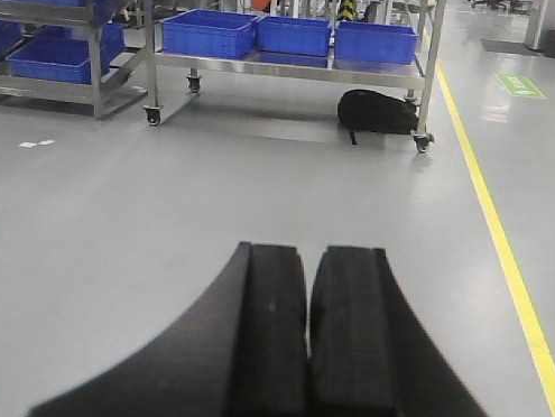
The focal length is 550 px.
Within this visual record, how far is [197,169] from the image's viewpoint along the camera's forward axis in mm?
2350

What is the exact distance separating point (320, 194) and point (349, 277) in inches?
83.74

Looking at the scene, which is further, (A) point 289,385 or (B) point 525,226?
(B) point 525,226

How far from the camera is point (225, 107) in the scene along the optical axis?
3065 mm

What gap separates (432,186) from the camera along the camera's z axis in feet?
7.679

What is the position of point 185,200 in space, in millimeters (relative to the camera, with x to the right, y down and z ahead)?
(-345, -33, 2114)

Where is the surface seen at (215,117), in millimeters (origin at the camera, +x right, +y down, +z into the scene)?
(-325, -485, 2923)

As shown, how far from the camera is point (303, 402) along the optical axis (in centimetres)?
7.7

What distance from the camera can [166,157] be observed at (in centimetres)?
243.5

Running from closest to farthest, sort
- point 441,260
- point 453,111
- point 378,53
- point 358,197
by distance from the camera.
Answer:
point 441,260 < point 358,197 < point 378,53 < point 453,111

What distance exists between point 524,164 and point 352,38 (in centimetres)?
101.8

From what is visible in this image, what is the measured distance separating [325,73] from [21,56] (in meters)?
1.478

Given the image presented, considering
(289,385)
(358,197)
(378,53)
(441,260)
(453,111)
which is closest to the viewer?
(289,385)

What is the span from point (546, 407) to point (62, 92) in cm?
230.3

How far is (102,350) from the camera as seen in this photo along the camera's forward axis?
142.9cm

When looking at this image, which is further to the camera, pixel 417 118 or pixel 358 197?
pixel 417 118

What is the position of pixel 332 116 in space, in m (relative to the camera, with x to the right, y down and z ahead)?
(0.310, -0.517, 3.058)

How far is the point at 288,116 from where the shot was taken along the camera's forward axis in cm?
301.2

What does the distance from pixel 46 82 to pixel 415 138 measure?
1749mm

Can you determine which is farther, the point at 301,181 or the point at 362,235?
the point at 301,181

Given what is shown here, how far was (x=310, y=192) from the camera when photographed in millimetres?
2232

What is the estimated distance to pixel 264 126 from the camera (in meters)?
2.845

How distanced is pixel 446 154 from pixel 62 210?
1743 mm
